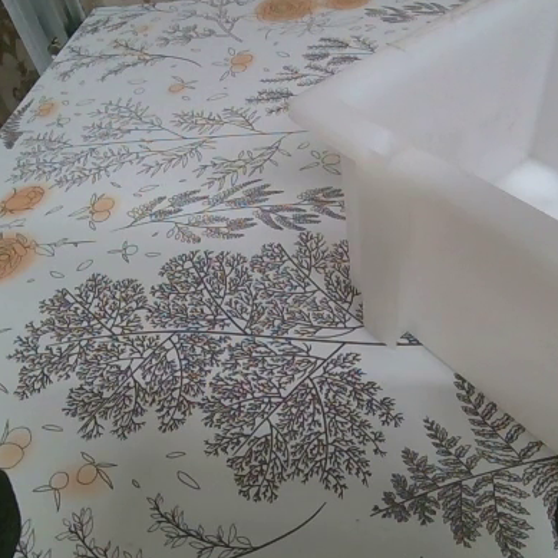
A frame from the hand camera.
Operator: Left or right: which way must the jaws travel to line up with the white bin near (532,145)?
Robot: Right
Operator: Distance the end effector must still advance to come level with the white bin?
Robot: 162 millimeters
Operator: Measure how far the white bin sits above or below the gripper's centerline in the wrist view.
Robot: 26 millimeters up
